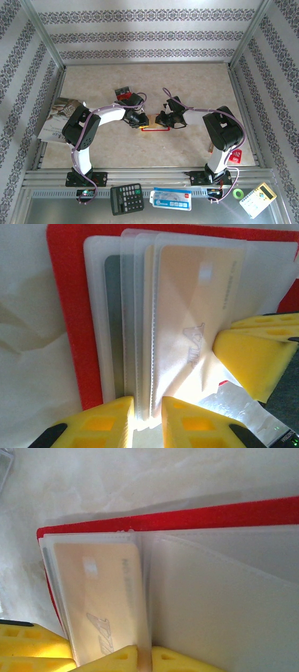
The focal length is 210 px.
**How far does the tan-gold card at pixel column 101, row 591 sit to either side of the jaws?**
Left by 1.9 centimeters

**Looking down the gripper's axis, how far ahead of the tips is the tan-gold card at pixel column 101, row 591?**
1.2 centimeters

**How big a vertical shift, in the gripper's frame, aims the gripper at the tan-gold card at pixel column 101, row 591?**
Up by 2.7 centimeters

